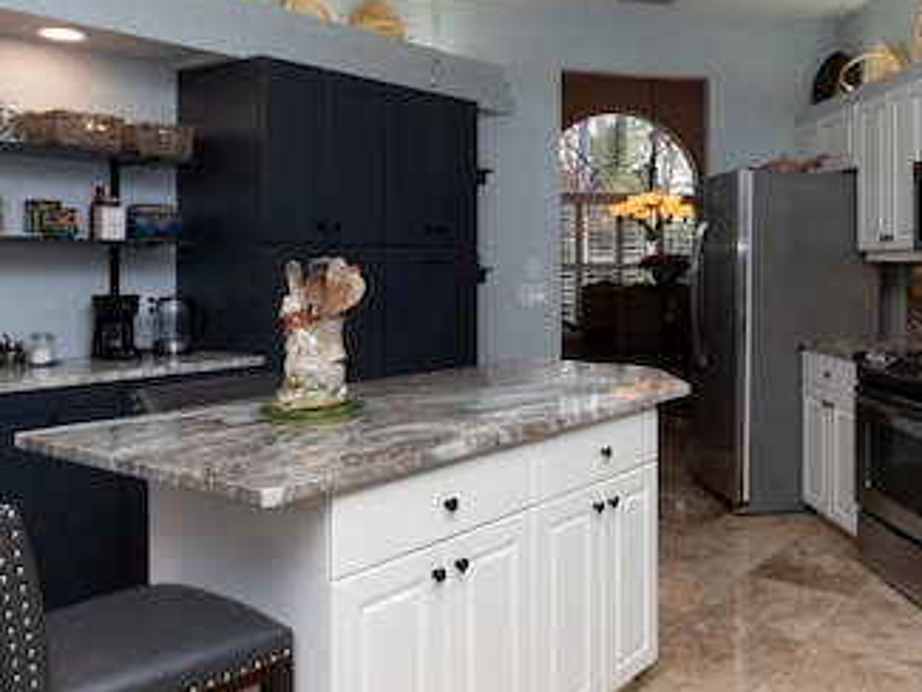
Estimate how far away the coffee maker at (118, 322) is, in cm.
368.8
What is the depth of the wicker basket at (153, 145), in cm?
374.1
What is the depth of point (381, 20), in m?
4.84
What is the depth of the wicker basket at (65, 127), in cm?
344.9
